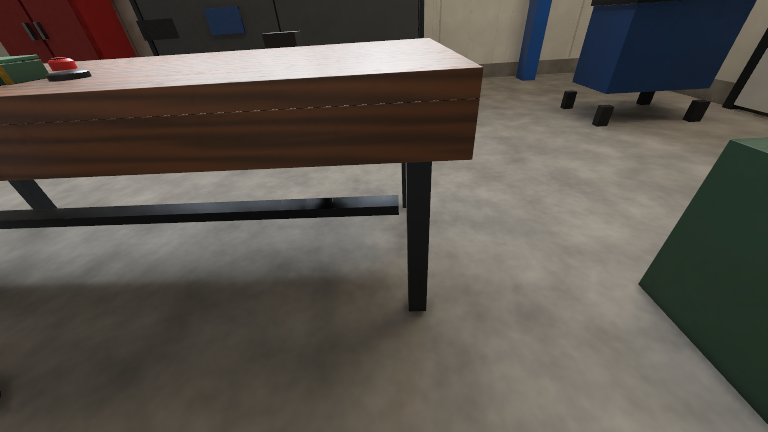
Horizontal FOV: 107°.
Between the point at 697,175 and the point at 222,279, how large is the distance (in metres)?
2.929

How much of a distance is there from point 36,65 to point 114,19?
5.221 m

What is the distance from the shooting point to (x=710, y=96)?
3.184 meters

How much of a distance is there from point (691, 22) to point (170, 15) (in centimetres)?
603.0

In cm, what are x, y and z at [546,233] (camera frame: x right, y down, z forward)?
(84.6, 9.1, 150.1)

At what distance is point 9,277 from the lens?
1.463 m

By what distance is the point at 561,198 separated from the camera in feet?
5.791

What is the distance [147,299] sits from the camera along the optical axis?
1.288 metres

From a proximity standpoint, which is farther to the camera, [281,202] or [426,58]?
[281,202]

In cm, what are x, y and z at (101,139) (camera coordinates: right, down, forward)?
(-66.8, -18.1, 68.2)

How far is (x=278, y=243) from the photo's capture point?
61.55 inches

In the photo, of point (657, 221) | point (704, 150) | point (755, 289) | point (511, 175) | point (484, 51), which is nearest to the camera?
point (755, 289)

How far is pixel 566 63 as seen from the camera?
494.4 centimetres

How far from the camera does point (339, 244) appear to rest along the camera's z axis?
152.6cm

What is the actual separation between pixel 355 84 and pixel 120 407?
1221mm

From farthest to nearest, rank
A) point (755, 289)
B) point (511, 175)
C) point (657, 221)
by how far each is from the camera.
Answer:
point (511, 175) > point (657, 221) > point (755, 289)

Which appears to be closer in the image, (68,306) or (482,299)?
(482,299)

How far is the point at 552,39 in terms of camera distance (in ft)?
15.615

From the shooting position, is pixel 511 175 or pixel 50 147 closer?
pixel 50 147

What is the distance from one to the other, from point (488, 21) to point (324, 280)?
5153 mm

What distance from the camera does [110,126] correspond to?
26.14 inches

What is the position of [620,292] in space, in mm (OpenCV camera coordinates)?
(959, 310, 1170)

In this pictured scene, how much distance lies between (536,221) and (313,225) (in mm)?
1256
